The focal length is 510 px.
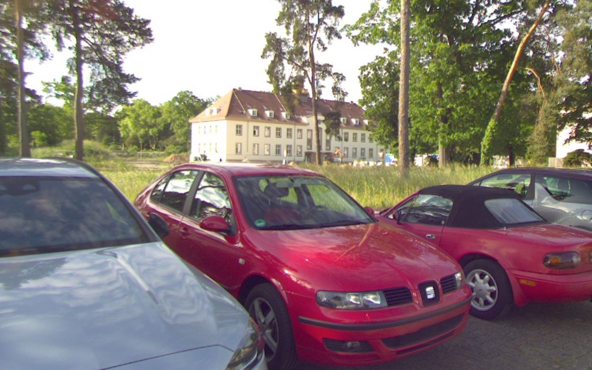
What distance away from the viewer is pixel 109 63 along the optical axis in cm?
4538

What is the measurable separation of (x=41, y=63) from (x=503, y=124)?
40486 mm

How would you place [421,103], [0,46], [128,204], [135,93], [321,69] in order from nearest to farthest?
[128,204]
[0,46]
[135,93]
[421,103]
[321,69]

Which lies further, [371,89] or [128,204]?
[371,89]

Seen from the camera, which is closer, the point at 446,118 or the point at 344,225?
the point at 344,225

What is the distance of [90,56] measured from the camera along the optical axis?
4628 cm

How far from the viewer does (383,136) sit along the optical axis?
7587 centimetres

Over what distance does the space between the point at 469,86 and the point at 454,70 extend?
396cm

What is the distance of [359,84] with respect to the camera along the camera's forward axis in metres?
73.0

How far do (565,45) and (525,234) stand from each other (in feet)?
134

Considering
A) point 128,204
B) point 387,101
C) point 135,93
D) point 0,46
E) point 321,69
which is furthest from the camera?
point 387,101

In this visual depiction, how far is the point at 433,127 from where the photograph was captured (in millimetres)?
46539

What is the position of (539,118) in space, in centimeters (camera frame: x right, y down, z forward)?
(2039, -531, 4079)

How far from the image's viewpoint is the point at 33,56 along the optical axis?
146 ft

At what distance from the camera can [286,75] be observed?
188 feet

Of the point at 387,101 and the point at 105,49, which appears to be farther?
the point at 387,101

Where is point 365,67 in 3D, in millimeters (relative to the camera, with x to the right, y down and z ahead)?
(10647, -17051, 75502)

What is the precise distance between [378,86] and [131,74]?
3645cm

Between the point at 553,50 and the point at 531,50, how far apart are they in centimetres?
176

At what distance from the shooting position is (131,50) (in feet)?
153

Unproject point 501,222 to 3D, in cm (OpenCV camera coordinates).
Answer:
(237, 42, 572)

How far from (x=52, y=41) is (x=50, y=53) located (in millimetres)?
6002

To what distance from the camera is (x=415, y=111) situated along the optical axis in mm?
47301
